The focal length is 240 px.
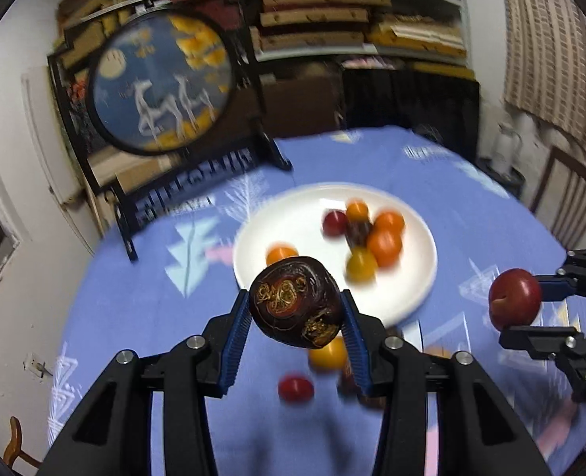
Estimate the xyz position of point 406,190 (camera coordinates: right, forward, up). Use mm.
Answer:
(211, 413, 87)

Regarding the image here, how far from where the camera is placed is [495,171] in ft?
3.38

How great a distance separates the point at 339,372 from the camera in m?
0.20

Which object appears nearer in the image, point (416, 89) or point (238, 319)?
point (238, 319)

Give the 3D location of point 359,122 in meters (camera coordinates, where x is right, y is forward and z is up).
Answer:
(0.341, 1.116, 0.587)

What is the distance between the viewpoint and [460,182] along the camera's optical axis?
1.331ft

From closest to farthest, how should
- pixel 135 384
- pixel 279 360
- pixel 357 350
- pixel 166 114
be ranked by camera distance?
pixel 135 384, pixel 357 350, pixel 279 360, pixel 166 114

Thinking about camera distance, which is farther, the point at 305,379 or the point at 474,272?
the point at 474,272

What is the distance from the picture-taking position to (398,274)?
0.28m

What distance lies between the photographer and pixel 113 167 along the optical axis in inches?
40.64

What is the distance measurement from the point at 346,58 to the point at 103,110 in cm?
121.7

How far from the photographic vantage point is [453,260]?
0.28m

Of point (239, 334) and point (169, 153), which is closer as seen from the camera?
point (239, 334)

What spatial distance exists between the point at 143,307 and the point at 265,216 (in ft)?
0.74

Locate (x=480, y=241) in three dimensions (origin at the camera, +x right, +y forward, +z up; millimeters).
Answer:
(290, 295, -6)

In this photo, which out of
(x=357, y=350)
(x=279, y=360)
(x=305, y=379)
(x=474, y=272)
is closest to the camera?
(x=357, y=350)

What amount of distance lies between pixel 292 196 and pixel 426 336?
27.6cm

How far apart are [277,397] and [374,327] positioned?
0.525 feet

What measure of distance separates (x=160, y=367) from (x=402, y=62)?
1.60 m

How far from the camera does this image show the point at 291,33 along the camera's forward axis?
0.88 meters

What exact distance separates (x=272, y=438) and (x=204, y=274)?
0.760 ft

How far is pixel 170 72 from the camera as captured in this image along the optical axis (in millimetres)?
328

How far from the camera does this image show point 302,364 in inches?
8.53
